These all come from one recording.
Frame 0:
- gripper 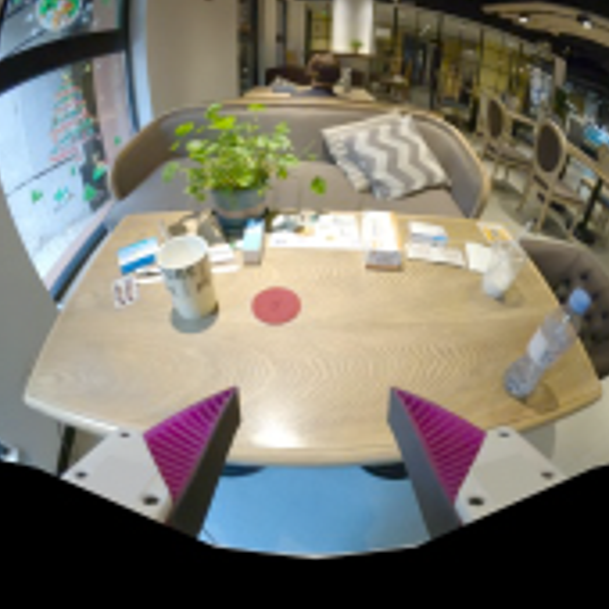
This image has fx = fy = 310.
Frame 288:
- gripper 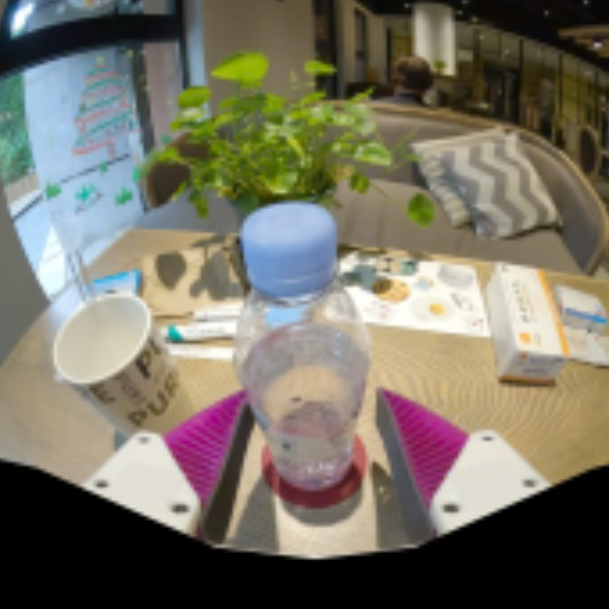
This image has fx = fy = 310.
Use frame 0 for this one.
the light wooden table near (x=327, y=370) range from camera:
49 cm
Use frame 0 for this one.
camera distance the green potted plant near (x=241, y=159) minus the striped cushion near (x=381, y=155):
-69 cm
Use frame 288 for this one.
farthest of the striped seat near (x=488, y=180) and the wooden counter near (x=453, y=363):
the striped seat
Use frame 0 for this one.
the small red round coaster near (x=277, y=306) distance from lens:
58 cm
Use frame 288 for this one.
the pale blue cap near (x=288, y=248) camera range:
9 cm
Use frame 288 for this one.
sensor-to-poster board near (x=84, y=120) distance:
84 cm
